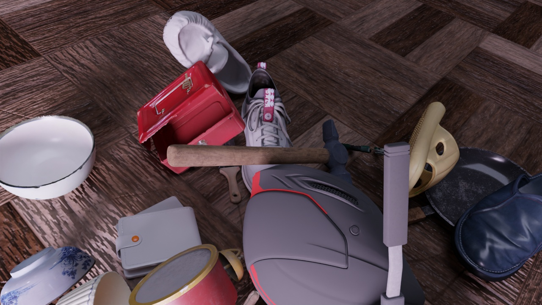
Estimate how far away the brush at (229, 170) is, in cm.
69.3
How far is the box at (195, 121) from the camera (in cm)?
67.7
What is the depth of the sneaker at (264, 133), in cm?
68.6
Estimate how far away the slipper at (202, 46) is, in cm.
74.4
